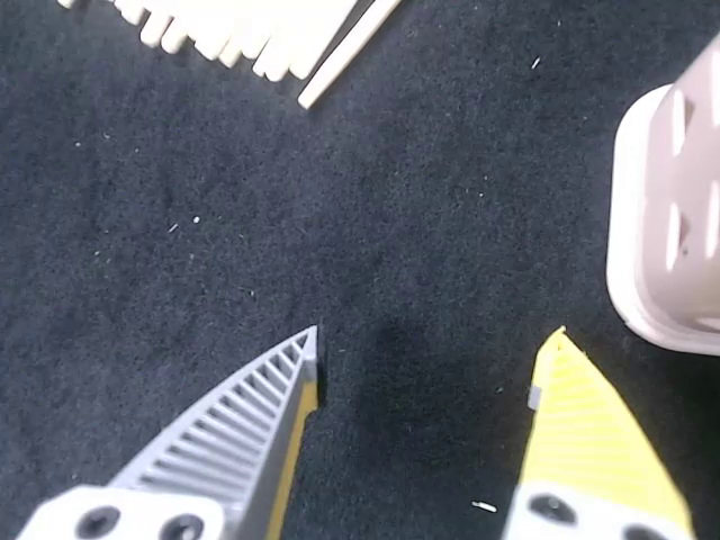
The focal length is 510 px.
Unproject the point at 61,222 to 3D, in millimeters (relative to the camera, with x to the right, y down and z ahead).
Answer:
(-102, -16, 174)

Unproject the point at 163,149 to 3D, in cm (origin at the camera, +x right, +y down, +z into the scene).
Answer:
(-6.6, -4.1, 17.4)

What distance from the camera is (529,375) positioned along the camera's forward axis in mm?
147

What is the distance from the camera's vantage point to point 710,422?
0.14m

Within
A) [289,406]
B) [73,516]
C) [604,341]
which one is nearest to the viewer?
[73,516]

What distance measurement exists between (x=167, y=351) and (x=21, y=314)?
0.05 meters

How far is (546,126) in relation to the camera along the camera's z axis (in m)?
0.16

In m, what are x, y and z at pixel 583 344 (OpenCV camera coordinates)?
(0.065, 0.022, 0.148)

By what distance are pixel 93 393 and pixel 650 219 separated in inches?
6.78

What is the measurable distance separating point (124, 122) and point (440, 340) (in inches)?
5.14

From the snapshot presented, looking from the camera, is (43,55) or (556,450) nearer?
(556,450)

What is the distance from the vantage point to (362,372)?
0.505ft

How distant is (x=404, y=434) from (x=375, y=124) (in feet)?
0.32

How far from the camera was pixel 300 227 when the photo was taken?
0.16 metres

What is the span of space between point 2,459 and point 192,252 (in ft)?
0.30

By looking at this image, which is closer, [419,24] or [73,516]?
[73,516]

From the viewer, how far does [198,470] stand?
8.7cm

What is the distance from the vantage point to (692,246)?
0.11 metres

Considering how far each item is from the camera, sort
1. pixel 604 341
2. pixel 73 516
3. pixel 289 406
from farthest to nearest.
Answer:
pixel 604 341 → pixel 289 406 → pixel 73 516

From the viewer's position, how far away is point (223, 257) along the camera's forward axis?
0.542 feet

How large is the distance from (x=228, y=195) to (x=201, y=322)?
0.139 feet

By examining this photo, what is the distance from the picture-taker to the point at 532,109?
0.16m

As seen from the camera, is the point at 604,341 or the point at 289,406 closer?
the point at 289,406
